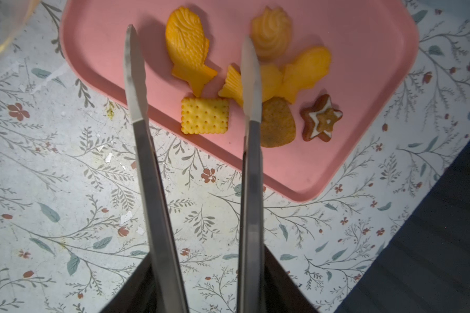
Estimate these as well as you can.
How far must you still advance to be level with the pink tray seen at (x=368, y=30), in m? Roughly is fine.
Approx. 0.16 meters
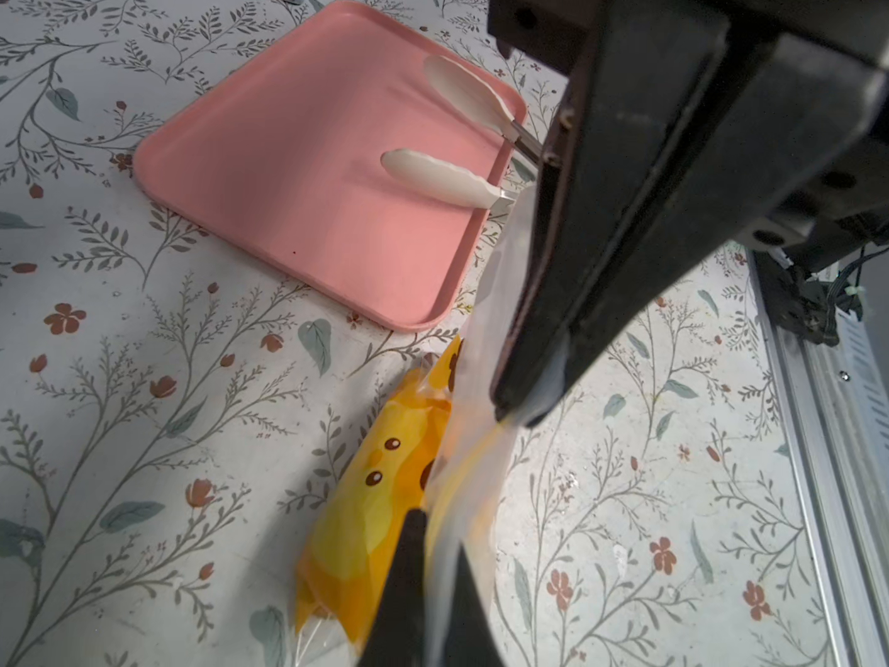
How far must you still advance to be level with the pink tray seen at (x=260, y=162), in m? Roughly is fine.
Approx. 0.24 meters
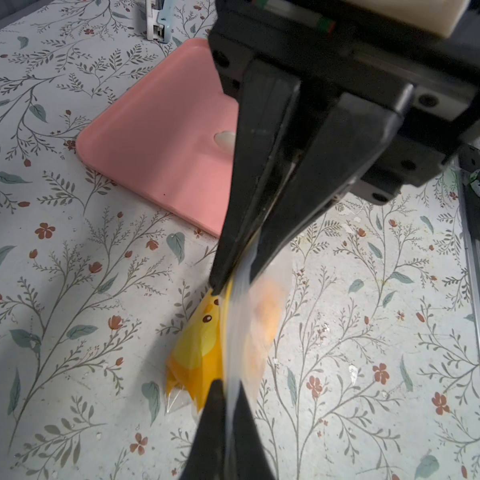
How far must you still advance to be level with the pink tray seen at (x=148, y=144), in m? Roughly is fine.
Approx. 0.28 meters
